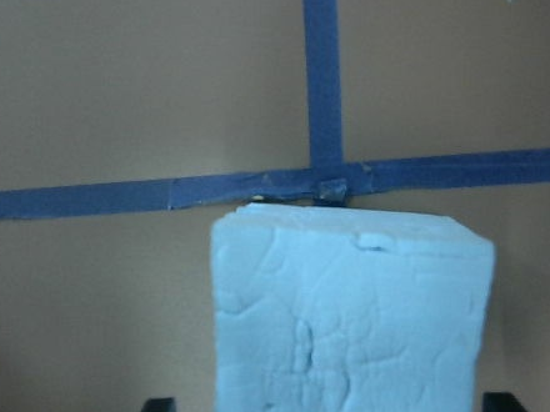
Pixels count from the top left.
I need the actual distance from the spot at <61, 411> to the spot at <148, 318>, not the on-screen one.
0.045 m
I need the actual distance from the spot at <534, 388> to the spot at <364, 382>, not the on-screen one.
0.083 m
I need the actual distance from the spot at <264, 227> to the spot at <328, 104>, not the on-screen one.
0.066 m
What distance is the spot at <61, 411> from the camera at?
0.195 m
The spot at <534, 388> — depth?
0.176 m
delta depth the spot at <148, 318> vs the spot at <364, 382>?
0.067 m
